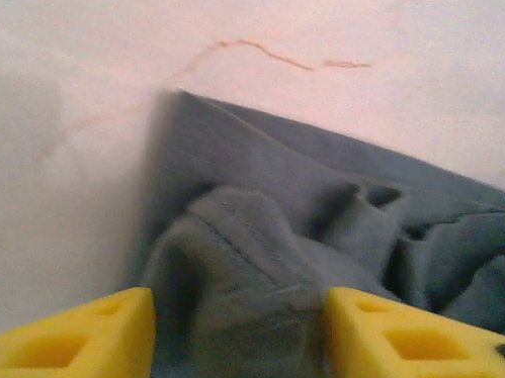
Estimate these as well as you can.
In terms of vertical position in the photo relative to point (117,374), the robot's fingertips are further up.
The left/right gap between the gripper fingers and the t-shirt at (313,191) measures 2.7 cm to the right.
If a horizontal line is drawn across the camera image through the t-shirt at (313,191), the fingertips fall below it.
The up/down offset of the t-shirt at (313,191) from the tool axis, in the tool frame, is 0.1 cm up.
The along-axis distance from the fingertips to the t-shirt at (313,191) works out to 5.3 cm.
